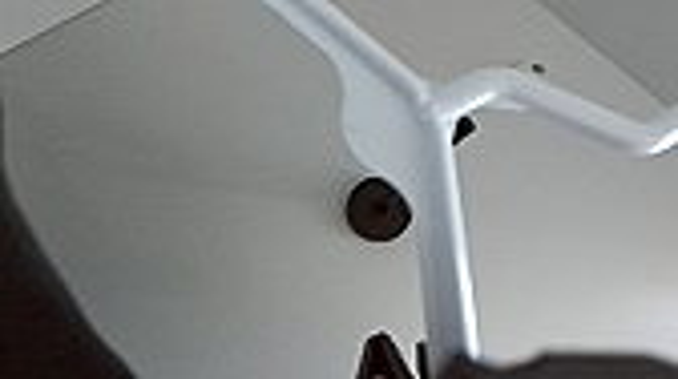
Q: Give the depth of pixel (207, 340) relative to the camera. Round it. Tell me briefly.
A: Close to 21 centimetres.
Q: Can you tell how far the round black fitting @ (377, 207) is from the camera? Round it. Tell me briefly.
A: Approximately 24 centimetres.
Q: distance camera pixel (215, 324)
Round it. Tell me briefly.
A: Maybe 22 centimetres.
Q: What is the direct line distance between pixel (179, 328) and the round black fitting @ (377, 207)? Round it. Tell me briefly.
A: Roughly 14 centimetres.
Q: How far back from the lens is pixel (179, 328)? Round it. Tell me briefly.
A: I'd say 21 centimetres.
